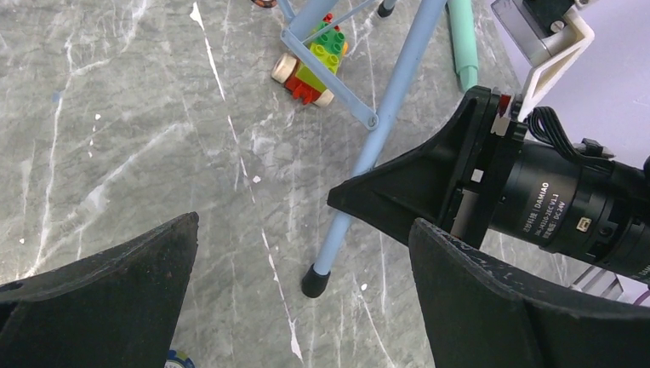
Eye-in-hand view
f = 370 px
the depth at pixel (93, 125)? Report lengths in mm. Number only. 255
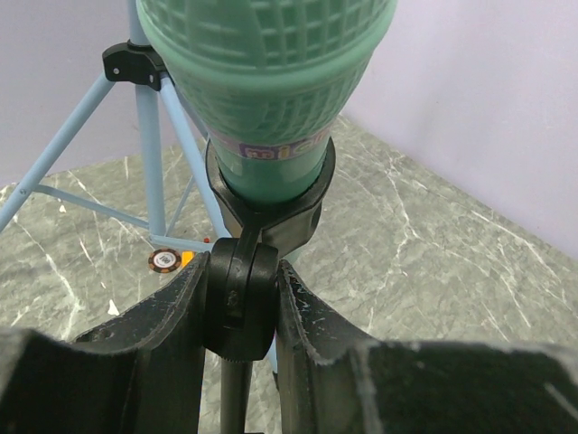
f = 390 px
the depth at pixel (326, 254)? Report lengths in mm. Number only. 534
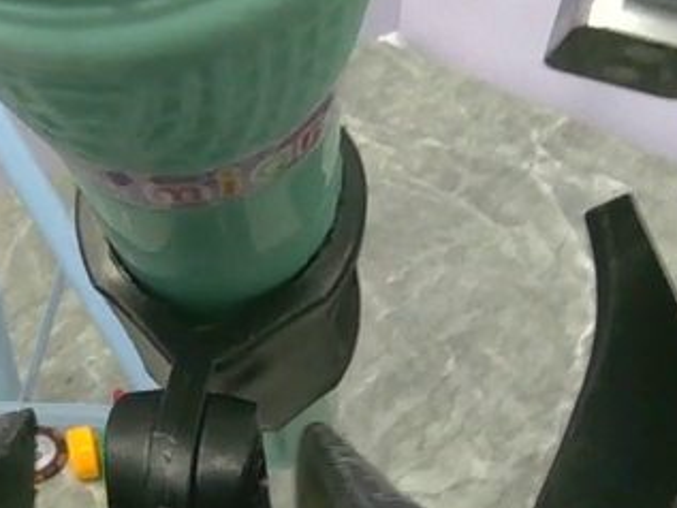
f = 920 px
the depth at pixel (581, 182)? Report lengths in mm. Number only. 715
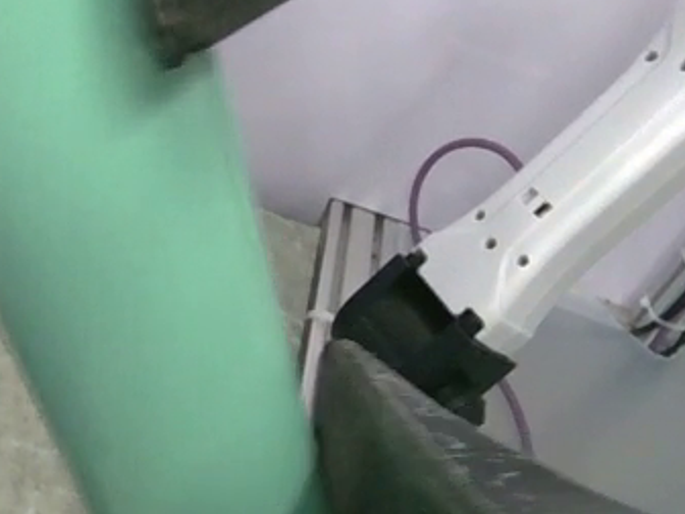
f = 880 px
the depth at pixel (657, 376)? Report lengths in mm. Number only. 779
